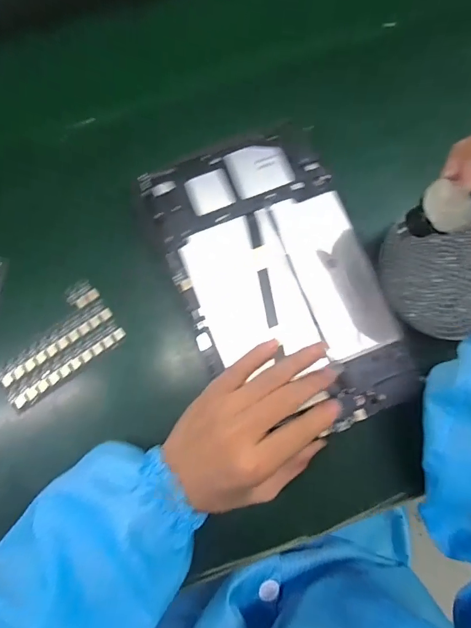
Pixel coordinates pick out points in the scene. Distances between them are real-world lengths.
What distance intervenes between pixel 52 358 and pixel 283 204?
22.1 cm

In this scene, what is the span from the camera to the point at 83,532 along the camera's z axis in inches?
9.53

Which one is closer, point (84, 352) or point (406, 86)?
point (84, 352)

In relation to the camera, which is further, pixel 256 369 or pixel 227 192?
pixel 227 192

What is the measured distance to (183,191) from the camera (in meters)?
0.32

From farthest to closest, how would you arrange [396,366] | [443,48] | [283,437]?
[443,48] → [396,366] → [283,437]

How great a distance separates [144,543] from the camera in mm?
249

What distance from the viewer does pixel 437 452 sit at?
0.895 ft

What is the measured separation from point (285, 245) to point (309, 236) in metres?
0.02

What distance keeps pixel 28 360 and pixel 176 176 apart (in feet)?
0.61

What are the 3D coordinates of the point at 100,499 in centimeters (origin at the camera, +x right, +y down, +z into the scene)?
(-8.6, 11.7, 25.3)

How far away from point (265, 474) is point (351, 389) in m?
0.10

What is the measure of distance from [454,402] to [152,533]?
0.21m

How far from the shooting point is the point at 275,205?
321mm

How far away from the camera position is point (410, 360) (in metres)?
0.31

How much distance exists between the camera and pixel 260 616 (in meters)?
0.36

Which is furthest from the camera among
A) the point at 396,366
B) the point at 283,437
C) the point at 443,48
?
the point at 443,48

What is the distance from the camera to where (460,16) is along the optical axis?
0.41m

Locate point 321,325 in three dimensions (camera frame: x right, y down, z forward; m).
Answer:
(0.066, 0.009, 0.307)

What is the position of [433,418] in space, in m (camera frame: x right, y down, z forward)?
(0.136, 0.071, 0.275)

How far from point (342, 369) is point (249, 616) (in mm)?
250

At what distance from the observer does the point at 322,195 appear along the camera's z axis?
0.32 meters
